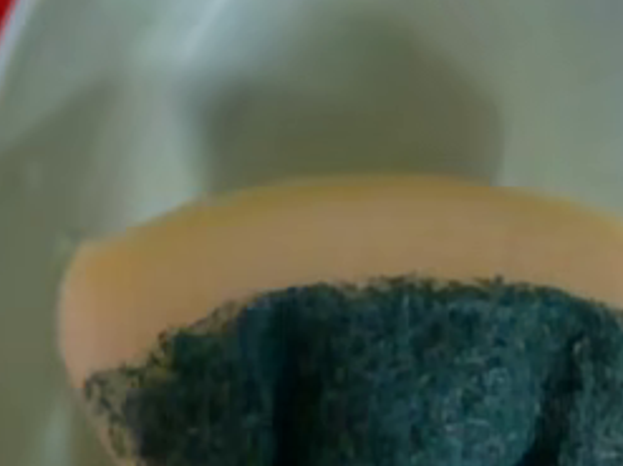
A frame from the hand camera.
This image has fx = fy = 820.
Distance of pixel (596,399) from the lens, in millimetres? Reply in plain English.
From the viewpoint of this photo, pixel (596,399) is 73 mm away.
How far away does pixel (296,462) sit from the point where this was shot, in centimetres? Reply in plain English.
The z-distance from the camera to pixel (296,462) is 7.0 cm.
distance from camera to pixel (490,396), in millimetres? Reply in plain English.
The depth of pixel (490,396) is 70 mm.
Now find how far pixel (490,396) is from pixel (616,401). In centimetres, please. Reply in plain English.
Between pixel (616,401) and pixel (490,396), the distance is 1.4 cm.
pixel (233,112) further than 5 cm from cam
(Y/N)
Y
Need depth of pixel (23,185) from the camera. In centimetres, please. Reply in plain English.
The camera sees pixel (23,185) at a depth of 8.4 cm.
